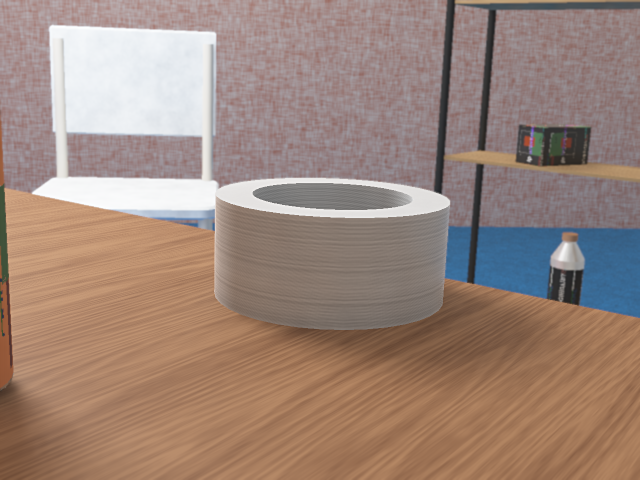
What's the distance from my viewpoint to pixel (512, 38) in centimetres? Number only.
386.8

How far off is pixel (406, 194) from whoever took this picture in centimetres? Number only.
39.2

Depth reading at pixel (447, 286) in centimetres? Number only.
41.0

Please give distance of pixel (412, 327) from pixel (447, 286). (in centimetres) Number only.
7.2

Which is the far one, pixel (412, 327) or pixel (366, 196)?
pixel (366, 196)

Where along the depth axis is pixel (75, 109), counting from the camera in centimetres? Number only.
209.7

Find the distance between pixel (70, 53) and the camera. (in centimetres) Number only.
206.5

